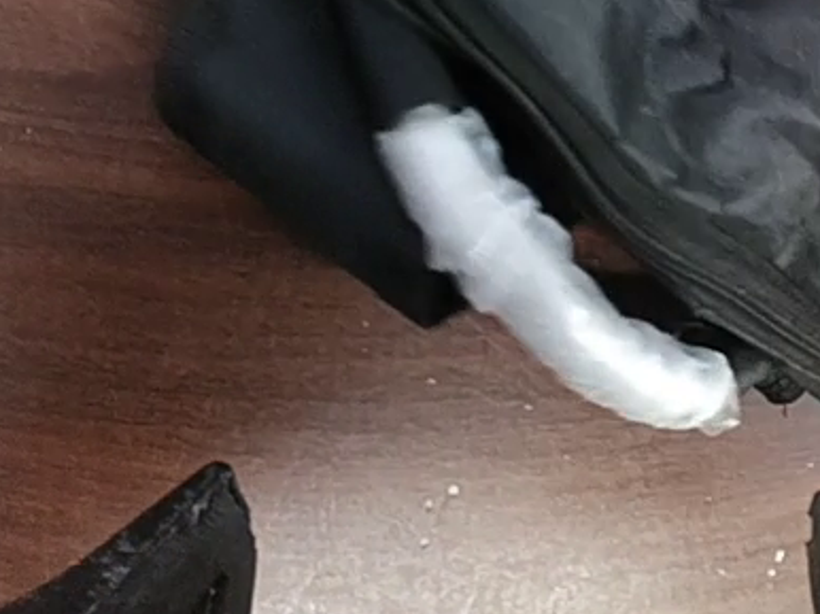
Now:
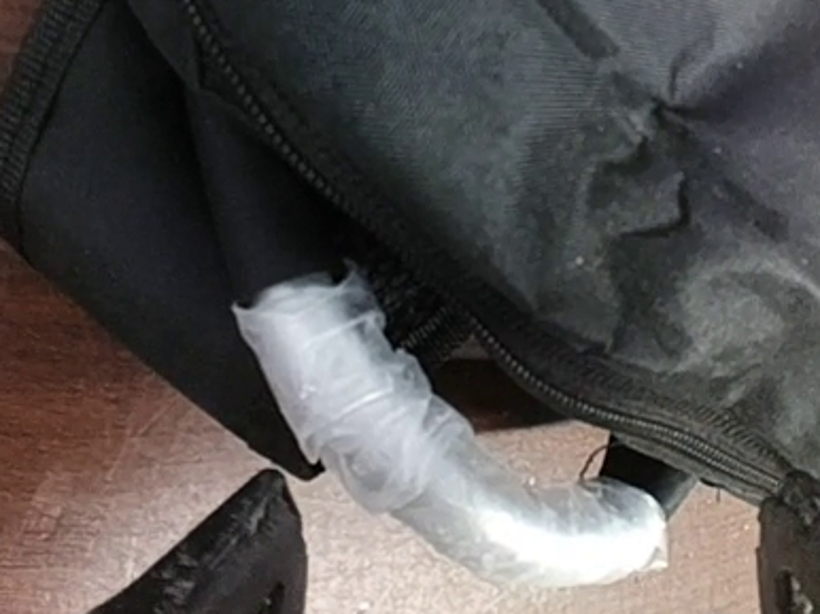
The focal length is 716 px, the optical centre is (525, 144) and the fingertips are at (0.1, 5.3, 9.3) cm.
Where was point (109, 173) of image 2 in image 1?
[267, 54]
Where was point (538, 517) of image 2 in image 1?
[624, 331]
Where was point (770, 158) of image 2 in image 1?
[790, 33]
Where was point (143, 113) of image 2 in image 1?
[296, 12]
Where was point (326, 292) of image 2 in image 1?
[451, 118]
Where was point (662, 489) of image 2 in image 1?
[734, 358]
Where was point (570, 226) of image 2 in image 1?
[639, 81]
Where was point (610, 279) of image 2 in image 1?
[671, 125]
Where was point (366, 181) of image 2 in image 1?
[485, 27]
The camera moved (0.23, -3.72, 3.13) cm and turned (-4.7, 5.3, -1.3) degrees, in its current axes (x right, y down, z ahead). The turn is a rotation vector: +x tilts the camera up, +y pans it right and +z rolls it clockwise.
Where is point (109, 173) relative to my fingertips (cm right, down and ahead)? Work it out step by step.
Same point in image 1: (267, 54)
Lens distortion: large, but it has little effect on this depth
With the camera's turn undone = (267, 54) rotated by (4.7, -5.3, 1.3) degrees = (188, -18)
Disparity in y = -18 − 173 = -191 px
Pixels from centre = -18 − 144 = -162 px
Depth = (focal length × move down − pixels from centre × move ahead) / disparity = (716 × (-3.72) − (-162) × 3.13) / (-191) = (-2663.52 − (-507.06)) / (-191) = -2156.46 / (-191) = 11.3 cm
Right of the camera ≈ -7.4 cm
Down from the camera ≈ 0.5 cm
Offset = (right, down, depth) − fingertips = (-7.4, 0.5, 11.3) − (0.1, 5.3, 9.3) = (-7.5, -4.8, 2.0) cm
Would closing now pinch that exact spot? no
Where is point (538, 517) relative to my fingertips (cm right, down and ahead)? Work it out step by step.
Same point in image 1: (624, 331)
Lens distortion: too large to triangulate
Depth ≈ 10.8 cm
Right of the camera ≈ 0.2 cm
Down from the camera ≈ 6.2 cm
Offset = (right, down, depth) − fingertips = (0.2, 6.2, 10.8) − (0.1, 5.3, 9.3) = (0.1, 0.9, 1.5) cm
Would closing now pinch that exact spot? maybe
